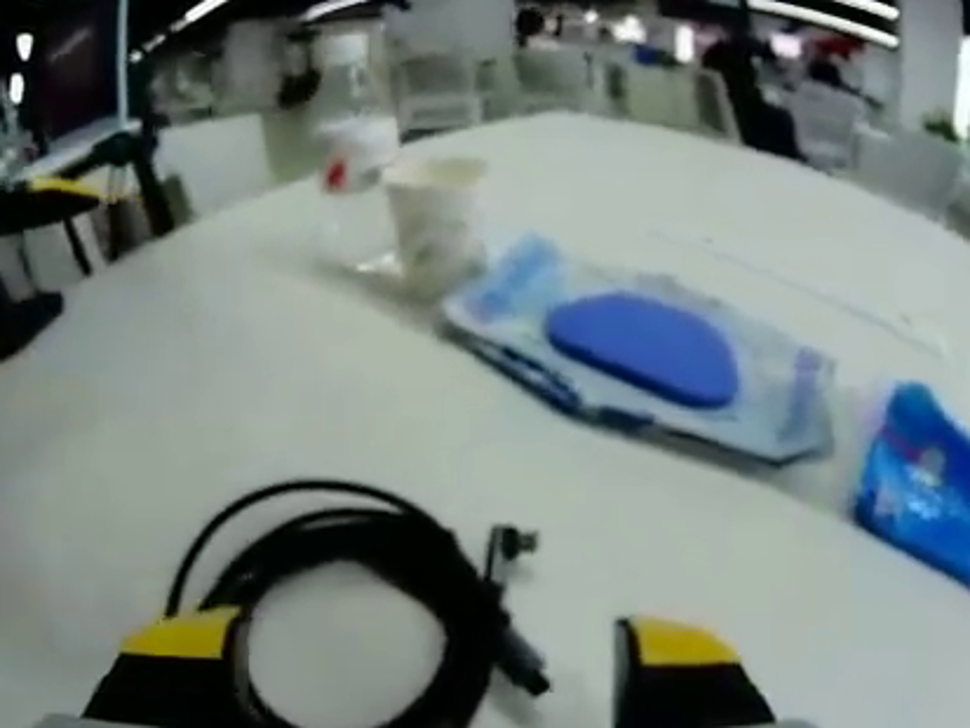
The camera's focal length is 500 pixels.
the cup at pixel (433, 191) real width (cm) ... 5.0
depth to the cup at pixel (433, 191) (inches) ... 10.3
